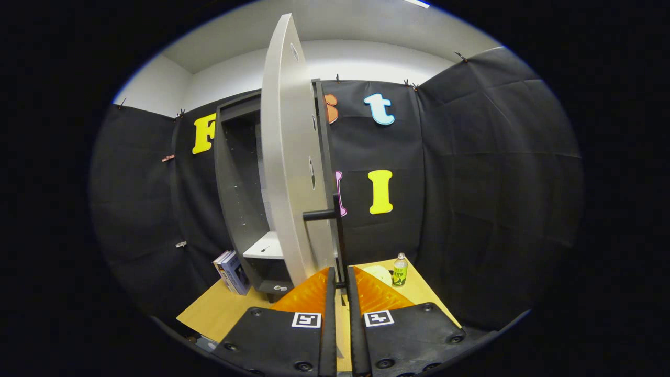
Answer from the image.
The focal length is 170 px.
Work out how far the small bottle at (400, 270) is from the shoe cabinet at (235, 178). A rough figure will do.
Answer: 30in
Checking: how far is the shoe cabinet at (235, 178) from my camera right now? A rough figure will do.
Answer: 21in
Estimate the distance that separates point (448, 301) and the light shelf at (266, 245). A rough figure will do.
Answer: 48in
What's the camera's distance to the light shelf at (266, 245)? A rough figure will do.
Answer: 23in
Does the small bottle at (400, 270) appear closer to the camera than point (350, 196) in this picture? (Y/N)
Answer: Y
